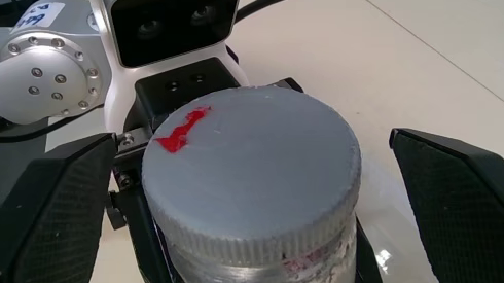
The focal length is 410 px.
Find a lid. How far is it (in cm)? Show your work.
Position in the image: (252, 170)
Edges: (143, 175), (359, 175)
Size in pixels = 359 − 143 = 216 px
Real size ≈ 4.6 cm
Distance = focal length × real size / size in pixels = 410 × 4.6 / 216 = 8.7 cm
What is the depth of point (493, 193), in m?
0.066
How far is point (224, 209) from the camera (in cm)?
8.0
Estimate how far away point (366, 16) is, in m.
0.480
